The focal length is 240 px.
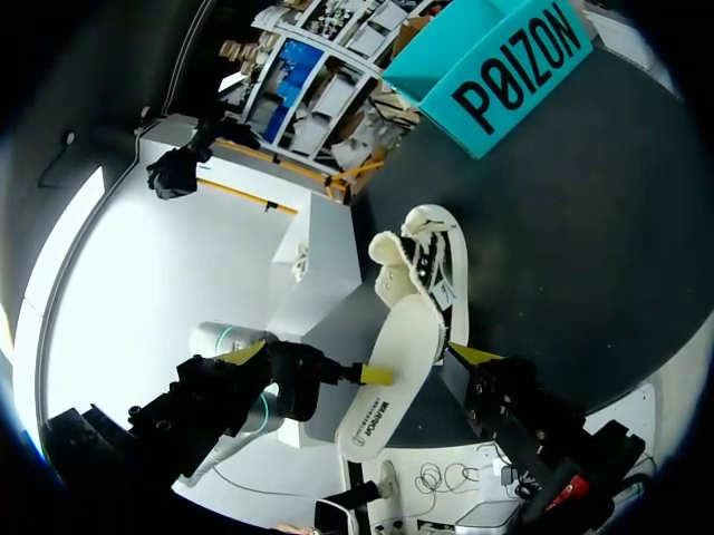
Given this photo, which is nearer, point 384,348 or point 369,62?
point 384,348

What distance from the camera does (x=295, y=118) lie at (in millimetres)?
2001

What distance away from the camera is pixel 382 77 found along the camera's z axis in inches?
17.14

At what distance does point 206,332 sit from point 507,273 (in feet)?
1.637

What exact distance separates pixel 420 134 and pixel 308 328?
26.14 inches

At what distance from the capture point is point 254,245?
179.2 centimetres

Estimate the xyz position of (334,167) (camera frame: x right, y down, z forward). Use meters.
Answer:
(-0.288, -1.130, 2.575)

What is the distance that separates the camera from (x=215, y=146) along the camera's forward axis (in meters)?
1.869

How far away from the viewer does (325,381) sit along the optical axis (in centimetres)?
31.0

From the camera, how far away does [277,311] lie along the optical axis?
0.629 meters

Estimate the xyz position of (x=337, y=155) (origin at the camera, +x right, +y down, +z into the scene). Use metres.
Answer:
(-0.245, -1.252, 2.491)

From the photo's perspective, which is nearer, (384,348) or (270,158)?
(384,348)

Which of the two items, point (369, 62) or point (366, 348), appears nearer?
point (366, 348)

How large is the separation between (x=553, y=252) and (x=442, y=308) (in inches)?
6.51

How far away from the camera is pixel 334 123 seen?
6.570ft

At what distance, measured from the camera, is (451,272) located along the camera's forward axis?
1.018ft

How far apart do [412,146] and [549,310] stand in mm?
487

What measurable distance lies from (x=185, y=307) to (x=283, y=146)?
1.853 m

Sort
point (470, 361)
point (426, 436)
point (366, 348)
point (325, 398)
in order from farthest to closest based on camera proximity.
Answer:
point (325, 398)
point (366, 348)
point (426, 436)
point (470, 361)

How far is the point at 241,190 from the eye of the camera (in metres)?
2.082

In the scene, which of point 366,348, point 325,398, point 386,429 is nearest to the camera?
point 386,429

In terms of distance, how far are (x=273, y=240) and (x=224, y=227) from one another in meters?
0.443

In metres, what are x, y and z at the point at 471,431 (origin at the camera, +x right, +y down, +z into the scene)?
(0.153, 0.228, 0.233)
